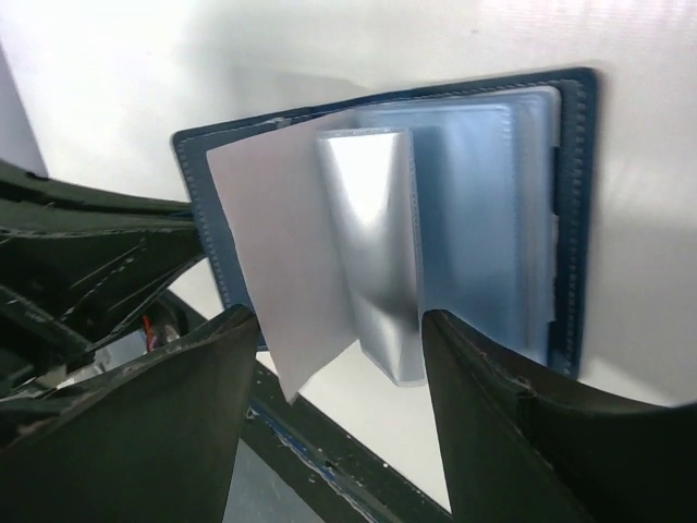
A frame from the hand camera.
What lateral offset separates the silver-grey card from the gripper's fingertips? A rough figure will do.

right: 1 cm

